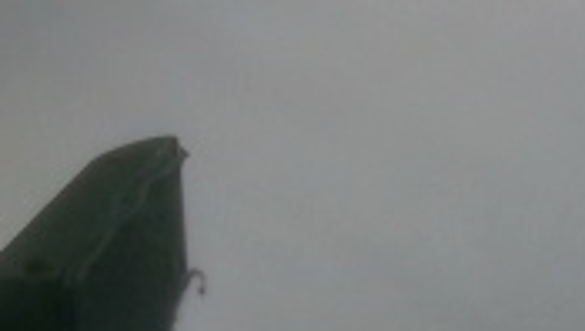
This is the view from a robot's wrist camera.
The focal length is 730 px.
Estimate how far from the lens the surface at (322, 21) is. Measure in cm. 27.2 centimeters
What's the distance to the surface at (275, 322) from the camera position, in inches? 6.8 inches
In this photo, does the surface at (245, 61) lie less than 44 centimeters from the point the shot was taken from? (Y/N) Y
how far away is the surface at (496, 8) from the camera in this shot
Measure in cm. 27.3 centimeters
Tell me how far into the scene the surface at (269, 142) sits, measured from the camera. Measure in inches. 8.7 inches
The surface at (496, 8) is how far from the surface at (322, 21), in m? 0.068 meters
